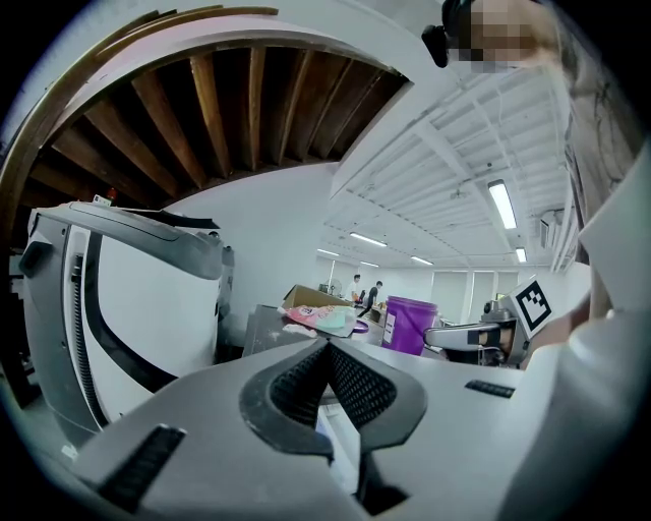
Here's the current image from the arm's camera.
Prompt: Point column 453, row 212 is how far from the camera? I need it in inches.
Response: ~85.2 in.

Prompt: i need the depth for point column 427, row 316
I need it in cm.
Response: ~38.1 cm.

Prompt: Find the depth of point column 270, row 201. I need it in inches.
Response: ~56.4 in.

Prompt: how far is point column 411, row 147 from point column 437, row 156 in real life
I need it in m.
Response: ~0.345 m.

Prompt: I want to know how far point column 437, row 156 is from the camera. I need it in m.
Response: ~1.315 m.

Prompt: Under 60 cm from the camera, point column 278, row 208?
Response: No.

